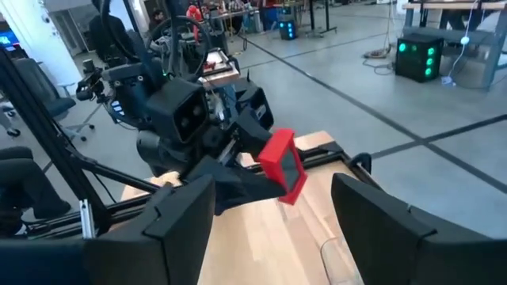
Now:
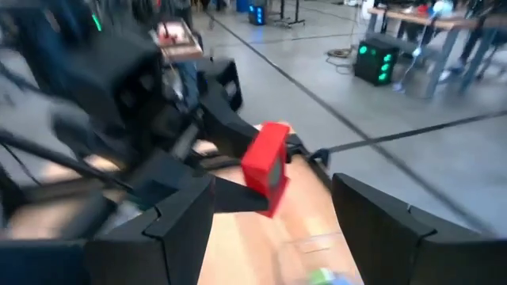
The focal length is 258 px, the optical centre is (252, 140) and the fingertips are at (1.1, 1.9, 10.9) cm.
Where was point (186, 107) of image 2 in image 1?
[228, 125]
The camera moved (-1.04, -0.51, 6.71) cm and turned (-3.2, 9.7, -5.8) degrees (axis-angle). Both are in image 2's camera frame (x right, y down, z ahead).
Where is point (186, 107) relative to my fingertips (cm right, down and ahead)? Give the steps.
Match in image 1: (228, 125)
Lens distortion: small
Corrected for the turn = (228, 125) rotated by (3.2, -9.7, 5.8) degrees = (185, 105)
Disparity in y = 105 - 107 = -2 px, too small to triangulate
Estimated depth ≈ 20.9 cm
Right of the camera = (x - centre x) · depth / focal length = (186 - 252) · 20.9 / 258 = -5.3 cm
Down from the camera = (y - centre y) · depth / focal length = (107 - 140) · 20.9 / 258 = -2.7 cm
Offset = (right, down, depth) - fingertips = (-5.3, -2.7, 20.9) - (1.1, 1.9, 10.9) = (-6.4, -4.6, 10.0) cm
Between the fingers? no
